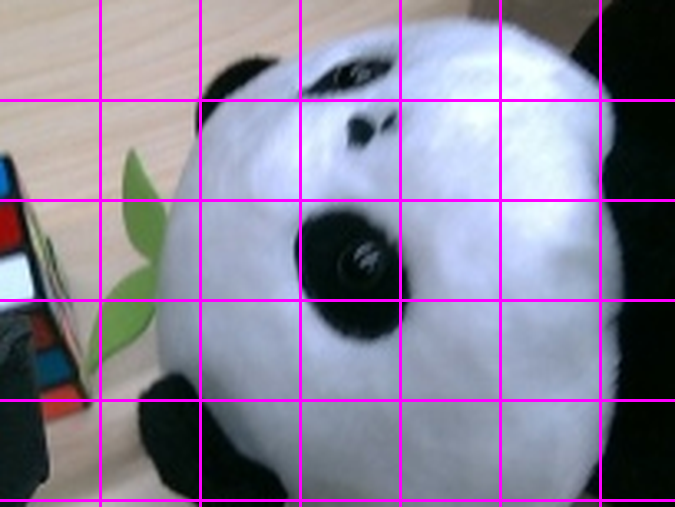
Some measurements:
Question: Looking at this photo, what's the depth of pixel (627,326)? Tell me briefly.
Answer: The range from the camera to pixel (627,326) is 0.144 metres.

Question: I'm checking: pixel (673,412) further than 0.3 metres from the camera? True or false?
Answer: False

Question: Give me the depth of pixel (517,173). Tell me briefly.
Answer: Relative to the camera, pixel (517,173) sits at a depth of 0.133 metres.

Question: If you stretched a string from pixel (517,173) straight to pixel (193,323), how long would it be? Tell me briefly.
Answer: The straight-line distance between pixel (517,173) and pixel (193,323) is 0.075 metres.

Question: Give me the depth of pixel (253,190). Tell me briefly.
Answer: The distance from the camera to pixel (253,190) is 0.150 metres.

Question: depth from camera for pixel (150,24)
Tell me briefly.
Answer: Relative to the camera, pixel (150,24) sits at a depth of 0.334 metres.

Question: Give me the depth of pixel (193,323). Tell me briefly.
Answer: From the viewpoint of this photo, pixel (193,323) is 0.157 metres away.

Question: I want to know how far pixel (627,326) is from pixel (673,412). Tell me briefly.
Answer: Between pixel (627,326) and pixel (673,412), the distance is 0.020 metres.

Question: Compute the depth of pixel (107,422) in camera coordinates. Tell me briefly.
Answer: The distance between the lens and pixel (107,422) is 0.216 metres.

